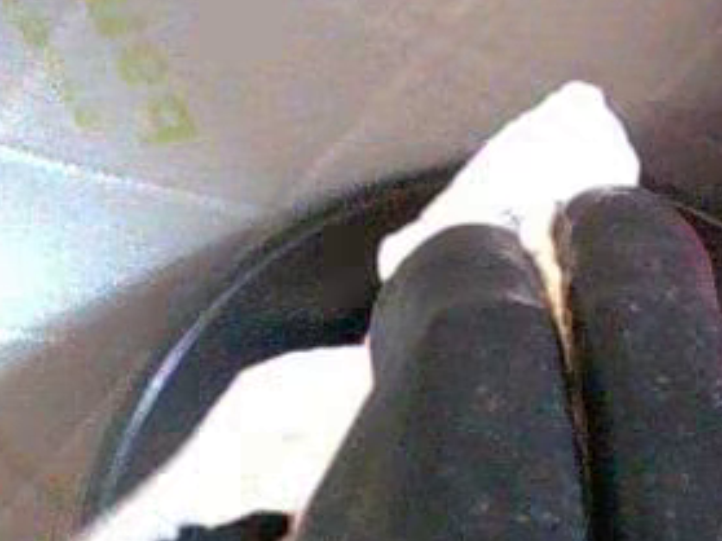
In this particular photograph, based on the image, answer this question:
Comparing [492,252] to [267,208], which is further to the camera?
[267,208]

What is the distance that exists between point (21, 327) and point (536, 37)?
0.238 m

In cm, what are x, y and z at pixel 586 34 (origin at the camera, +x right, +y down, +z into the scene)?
(8.2, -8.6, 37.5)

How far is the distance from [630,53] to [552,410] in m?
0.350

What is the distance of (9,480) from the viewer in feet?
1.847

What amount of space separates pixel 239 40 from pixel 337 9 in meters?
0.033

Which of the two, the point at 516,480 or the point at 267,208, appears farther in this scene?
the point at 267,208

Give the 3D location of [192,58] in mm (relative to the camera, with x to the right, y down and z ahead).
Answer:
(-52, -68, 346)

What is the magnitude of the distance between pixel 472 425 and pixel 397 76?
323 millimetres

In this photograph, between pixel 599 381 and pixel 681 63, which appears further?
pixel 681 63

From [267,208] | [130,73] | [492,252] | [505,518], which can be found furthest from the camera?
[267,208]

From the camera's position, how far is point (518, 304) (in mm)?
72

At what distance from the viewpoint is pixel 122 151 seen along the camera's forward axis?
0.376 metres

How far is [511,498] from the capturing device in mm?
57

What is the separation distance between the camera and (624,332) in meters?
0.071

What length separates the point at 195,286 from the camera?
45.3cm

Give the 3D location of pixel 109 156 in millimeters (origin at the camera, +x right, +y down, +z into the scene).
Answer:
(-84, -39, 378)

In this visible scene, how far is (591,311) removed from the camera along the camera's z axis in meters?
0.075

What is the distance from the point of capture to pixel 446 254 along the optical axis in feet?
0.265

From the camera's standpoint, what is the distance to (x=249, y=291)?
16.67 inches

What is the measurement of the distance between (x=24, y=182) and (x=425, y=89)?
14.1cm

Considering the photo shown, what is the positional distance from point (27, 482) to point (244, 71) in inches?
12.02

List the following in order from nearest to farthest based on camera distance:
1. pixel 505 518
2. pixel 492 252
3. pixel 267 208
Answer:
pixel 505 518
pixel 492 252
pixel 267 208
